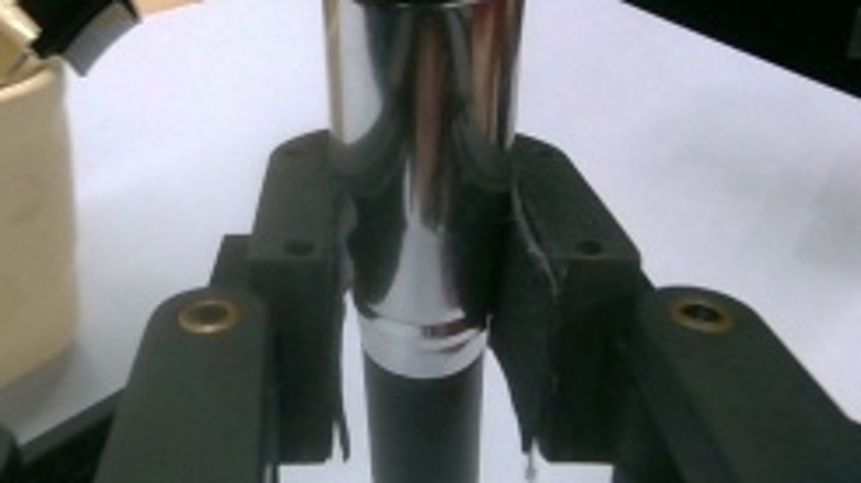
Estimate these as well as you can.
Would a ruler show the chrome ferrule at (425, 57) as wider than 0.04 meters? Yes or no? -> no
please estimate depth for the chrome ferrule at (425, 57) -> 0.073 meters
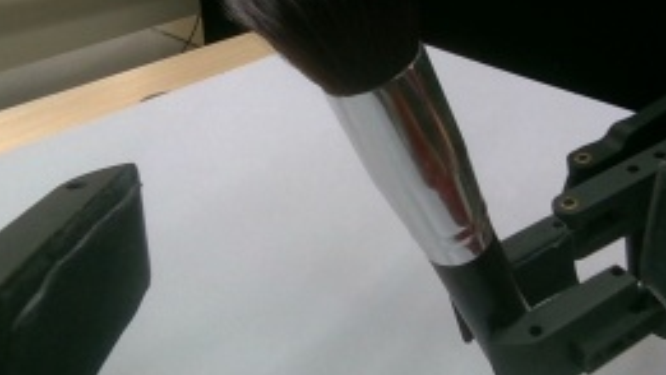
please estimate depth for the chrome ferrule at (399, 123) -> 0.098 meters
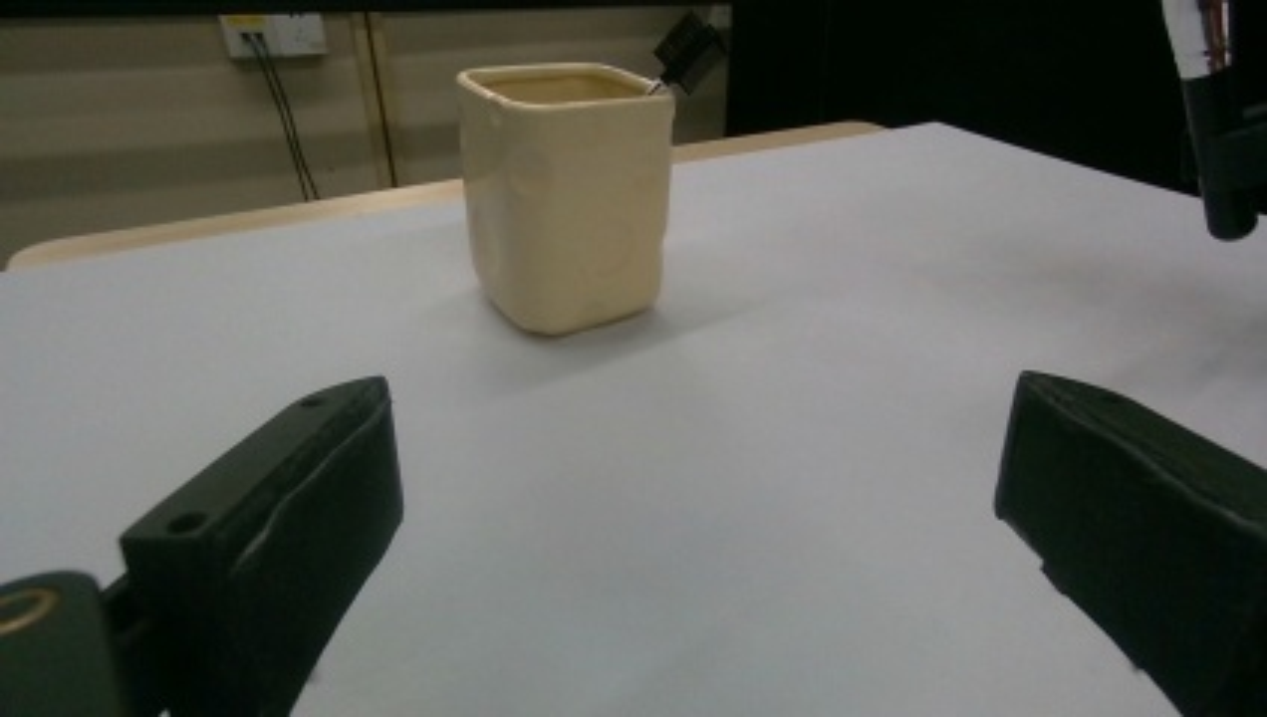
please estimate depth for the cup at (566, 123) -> 0.254 meters
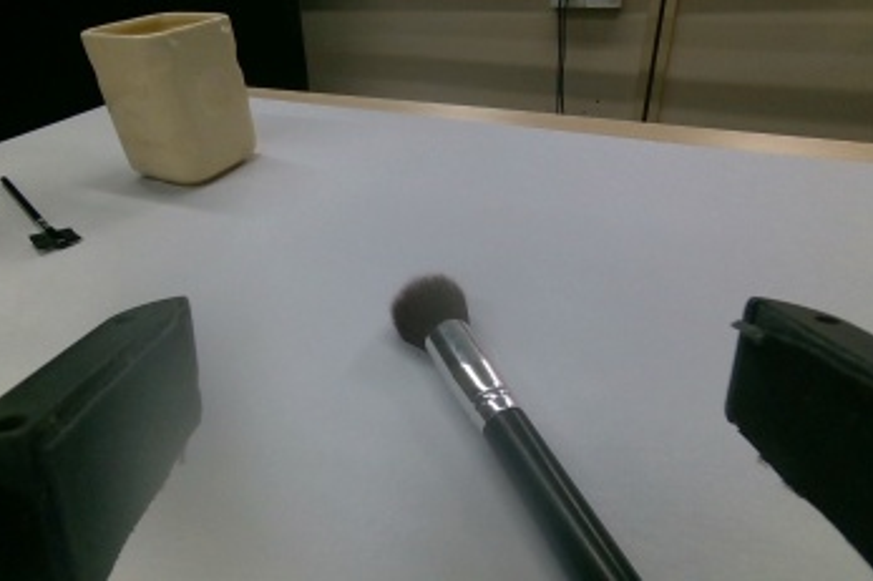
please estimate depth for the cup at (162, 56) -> 0.356 meters
